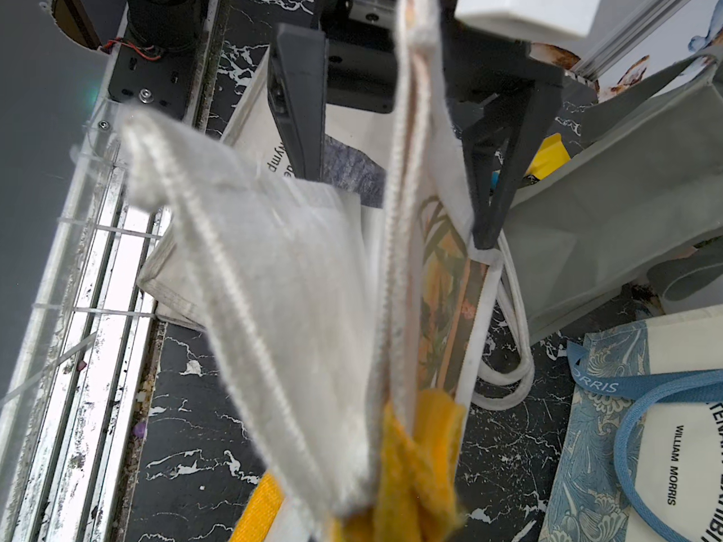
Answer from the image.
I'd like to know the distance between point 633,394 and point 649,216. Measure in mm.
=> roughly 204 mm
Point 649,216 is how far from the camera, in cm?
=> 35.9 cm.
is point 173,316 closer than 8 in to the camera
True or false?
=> False
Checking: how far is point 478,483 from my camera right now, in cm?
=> Approximately 43.6 cm.
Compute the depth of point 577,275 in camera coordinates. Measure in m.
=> Around 0.421 m.
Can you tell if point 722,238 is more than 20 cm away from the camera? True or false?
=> True
